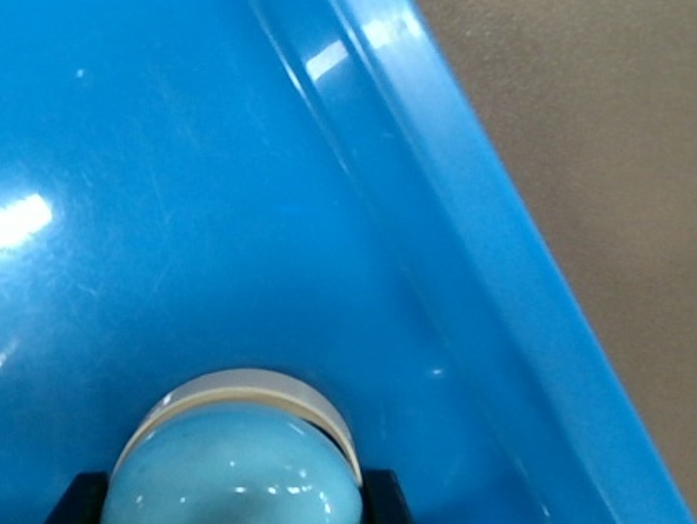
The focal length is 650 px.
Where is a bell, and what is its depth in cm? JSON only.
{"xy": [230, 503], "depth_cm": 12.0}
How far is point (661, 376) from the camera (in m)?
0.16
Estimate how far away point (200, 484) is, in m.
0.12
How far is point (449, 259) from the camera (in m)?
0.13
